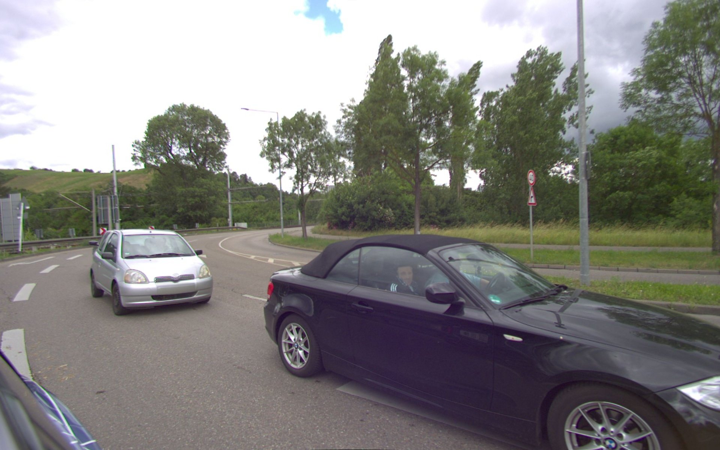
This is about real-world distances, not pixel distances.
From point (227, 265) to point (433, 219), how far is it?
70.6ft

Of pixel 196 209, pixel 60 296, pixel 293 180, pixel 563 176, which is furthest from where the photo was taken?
pixel 196 209

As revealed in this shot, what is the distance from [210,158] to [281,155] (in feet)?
180

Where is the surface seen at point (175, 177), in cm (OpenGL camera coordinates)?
(-3471, 862, -7262)

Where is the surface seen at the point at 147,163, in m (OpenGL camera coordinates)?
(-41.12, 11.64, -74.38)

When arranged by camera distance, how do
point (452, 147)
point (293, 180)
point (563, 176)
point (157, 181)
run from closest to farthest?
point (452, 147) → point (293, 180) → point (563, 176) → point (157, 181)

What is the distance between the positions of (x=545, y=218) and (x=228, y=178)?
50.6 meters

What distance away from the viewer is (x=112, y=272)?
6.80 metres

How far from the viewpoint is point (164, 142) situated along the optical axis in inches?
2699

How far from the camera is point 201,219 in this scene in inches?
2902

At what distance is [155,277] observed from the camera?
21.7ft

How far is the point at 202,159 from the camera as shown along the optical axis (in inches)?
2974

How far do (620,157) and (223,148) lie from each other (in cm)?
6833

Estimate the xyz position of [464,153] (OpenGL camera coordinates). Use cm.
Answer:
(588, 368, -2005)

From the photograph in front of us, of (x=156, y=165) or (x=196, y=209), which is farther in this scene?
(x=196, y=209)

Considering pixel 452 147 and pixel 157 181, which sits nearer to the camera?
pixel 452 147

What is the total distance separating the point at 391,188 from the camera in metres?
33.8

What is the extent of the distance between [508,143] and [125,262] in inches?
1545

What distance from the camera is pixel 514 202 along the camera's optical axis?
41125 millimetres

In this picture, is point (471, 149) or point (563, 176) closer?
point (471, 149)

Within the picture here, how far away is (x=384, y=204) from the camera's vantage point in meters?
34.3

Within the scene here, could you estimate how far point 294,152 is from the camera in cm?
2612

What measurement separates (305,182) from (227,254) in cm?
885
